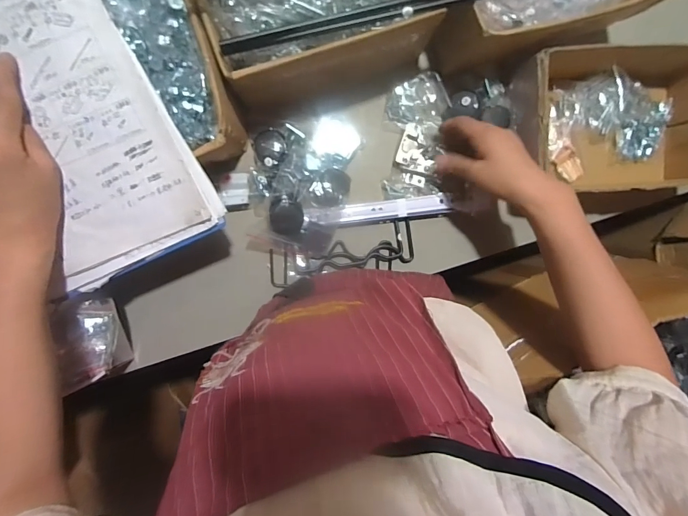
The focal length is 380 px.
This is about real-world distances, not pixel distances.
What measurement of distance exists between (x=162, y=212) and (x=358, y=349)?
10.20 inches

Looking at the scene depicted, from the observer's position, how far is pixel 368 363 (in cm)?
27.1

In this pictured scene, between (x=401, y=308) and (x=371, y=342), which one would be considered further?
(x=401, y=308)

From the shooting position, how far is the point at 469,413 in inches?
9.25

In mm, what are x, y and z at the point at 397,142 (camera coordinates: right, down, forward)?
(74, -158, 522)

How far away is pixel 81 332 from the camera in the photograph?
1.508 feet

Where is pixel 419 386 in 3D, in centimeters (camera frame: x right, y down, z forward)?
(5.0, 8.5, 25.3)

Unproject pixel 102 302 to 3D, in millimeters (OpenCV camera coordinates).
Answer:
(-298, 54, 469)

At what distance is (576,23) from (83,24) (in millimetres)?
495

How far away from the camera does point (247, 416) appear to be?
0.853ft

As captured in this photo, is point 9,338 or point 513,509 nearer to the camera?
point 513,509

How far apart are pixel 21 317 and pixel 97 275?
0.276ft

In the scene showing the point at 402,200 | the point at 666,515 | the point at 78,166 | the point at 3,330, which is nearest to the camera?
the point at 666,515

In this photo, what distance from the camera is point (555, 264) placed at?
16.14 inches

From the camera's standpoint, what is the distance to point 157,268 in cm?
54.8

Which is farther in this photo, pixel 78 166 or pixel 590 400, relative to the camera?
pixel 78 166

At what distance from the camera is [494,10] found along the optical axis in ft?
1.472

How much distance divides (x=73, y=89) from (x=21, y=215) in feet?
0.415

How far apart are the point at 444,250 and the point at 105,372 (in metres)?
0.477

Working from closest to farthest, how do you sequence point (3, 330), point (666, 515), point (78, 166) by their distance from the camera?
1. point (666, 515)
2. point (3, 330)
3. point (78, 166)

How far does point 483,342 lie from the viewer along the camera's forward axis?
1.224ft

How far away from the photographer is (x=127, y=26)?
14.24 inches

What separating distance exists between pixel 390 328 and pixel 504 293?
0.385m
